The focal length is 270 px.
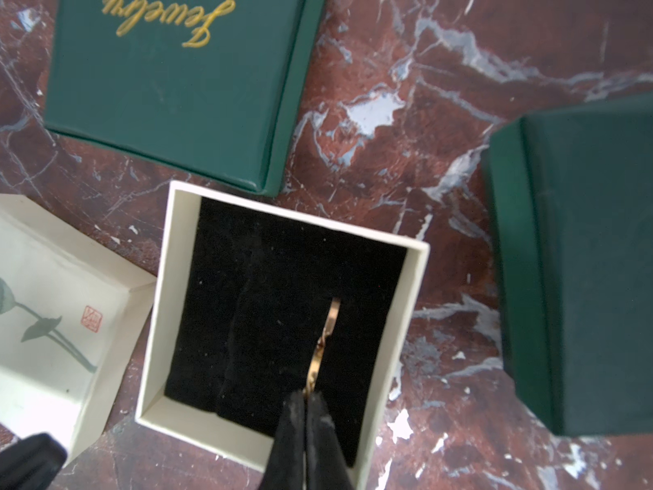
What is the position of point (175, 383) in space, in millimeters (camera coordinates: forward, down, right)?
(108, 53, -62)

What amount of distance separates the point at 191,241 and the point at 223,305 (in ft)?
0.09

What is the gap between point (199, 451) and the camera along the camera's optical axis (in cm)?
13.1

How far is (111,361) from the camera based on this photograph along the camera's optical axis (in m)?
0.12

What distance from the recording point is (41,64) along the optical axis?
12.4 cm

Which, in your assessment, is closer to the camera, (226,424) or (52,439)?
(52,439)

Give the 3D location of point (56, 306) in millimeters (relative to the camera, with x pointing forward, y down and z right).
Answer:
(108, 25, -116)

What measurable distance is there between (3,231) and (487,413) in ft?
0.72

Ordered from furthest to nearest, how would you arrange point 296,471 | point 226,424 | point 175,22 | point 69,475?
1. point 69,475
2. point 226,424
3. point 175,22
4. point 296,471

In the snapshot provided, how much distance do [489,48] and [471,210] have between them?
0.186ft

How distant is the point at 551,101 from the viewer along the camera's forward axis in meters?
0.11

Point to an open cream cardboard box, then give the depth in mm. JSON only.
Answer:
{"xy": [168, 297], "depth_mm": 97}

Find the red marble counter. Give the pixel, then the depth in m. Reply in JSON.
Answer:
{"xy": [427, 126], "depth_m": 0.113}

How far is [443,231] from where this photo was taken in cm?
11.6

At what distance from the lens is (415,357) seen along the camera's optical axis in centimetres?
12.0

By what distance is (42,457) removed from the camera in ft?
0.21

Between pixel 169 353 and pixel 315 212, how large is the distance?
0.08 m

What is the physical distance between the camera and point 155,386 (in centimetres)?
10.3

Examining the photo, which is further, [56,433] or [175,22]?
[56,433]
